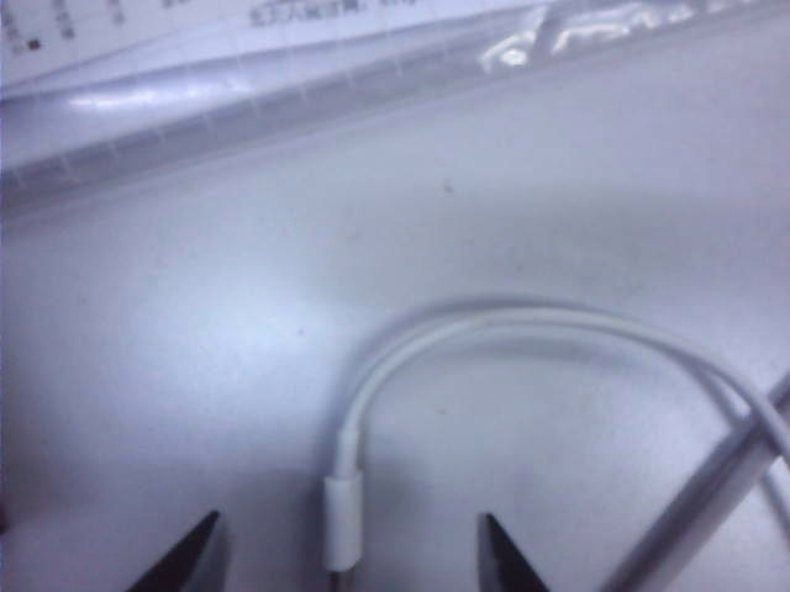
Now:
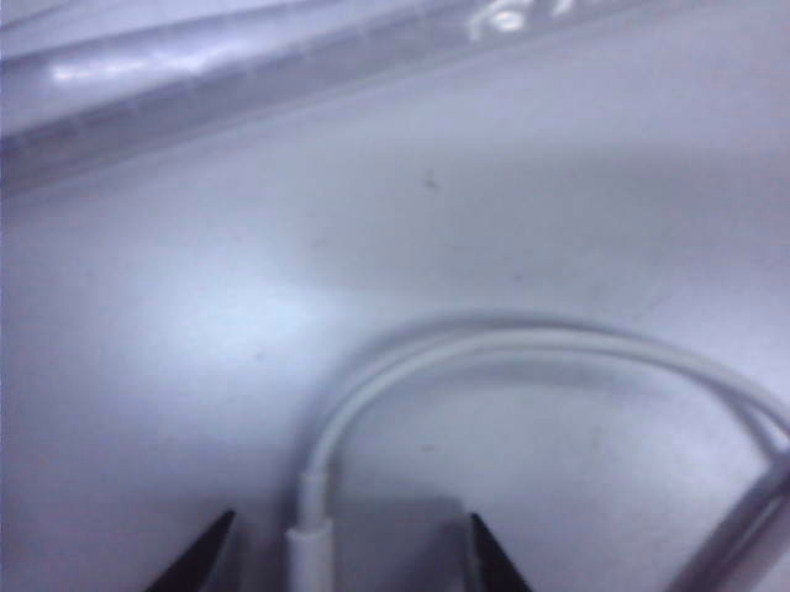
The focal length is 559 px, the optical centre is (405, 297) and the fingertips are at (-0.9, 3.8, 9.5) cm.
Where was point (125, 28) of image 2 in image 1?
[154, 67]
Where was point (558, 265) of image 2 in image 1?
[555, 258]
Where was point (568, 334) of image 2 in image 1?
[563, 314]
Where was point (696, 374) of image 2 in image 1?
[670, 348]
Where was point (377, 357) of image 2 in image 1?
[398, 333]
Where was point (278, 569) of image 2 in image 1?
[315, 513]
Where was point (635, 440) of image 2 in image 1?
[616, 405]
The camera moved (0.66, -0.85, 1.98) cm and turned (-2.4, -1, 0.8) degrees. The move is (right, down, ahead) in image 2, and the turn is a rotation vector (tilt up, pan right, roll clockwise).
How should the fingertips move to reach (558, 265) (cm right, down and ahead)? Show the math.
In image 1: (555, 258)
Lens distortion: small
With the camera's turn undone = (555, 258) rotated by (2.4, 1, -0.8) degrees = (565, 232)
Parallax in y = 232 - 265 = -33 px
Pixels from centre = 232 - 297 = -65 px
Depth = (focal length * move down - pixels from centre * move ahead) / parallax = (559 * (-0.85) - (-65) * 1.98) / (-33) = (-475.15 - (-128.7)) / (-33) = -346.45 / (-33) = 10.5 cm
Right of the camera = (x - centre x) * depth / focal length = (558 - 405) * 10.5 / 559 = 2.9 cm
Down from the camera = (y - centre y) * depth / focal length = (265 - 297) * 10.5 / 559 = -0.6 cm
Offset = (right, down, depth) - fingertips = (2.9, -0.6, 10.5) - (-0.9, 3.8, 9.5) = (3.8, -4.4, 1.0) cm
Between the fingers? no
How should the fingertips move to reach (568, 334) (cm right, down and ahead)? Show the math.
In image 1: (563, 314)
Lens distortion: small
With the camera's turn undone = (563, 314) rotated by (2.4, 1, -0.8) degrees = (574, 288)
Parallax in y = 288 - 334 = -46 px
Pixels from centre = 288 - 297 = -9 px
Depth = (focal length * move down - pixels from centre * move ahead) / parallax = (559 * (-0.85) - (-9) * 1.98) / (-46) = (-475.15 - (-17.82)) / (-46) = -457.33 / (-46) = 9.9 cm
Right of the camera = (x - centre x) * depth / focal length = (568 - 405) * 9.9 / 559 = 2.9 cm
Down from the camera = (y - centre y) * depth / focal length = (334 - 297) * 9.9 / 559 = 0.7 cm
Offset = (right, down, depth) - fingertips = (2.9, 0.7, 9.9) - (-0.9, 3.8, 9.5) = (3.8, -3.1, 0.4) cm
Between the fingers? no
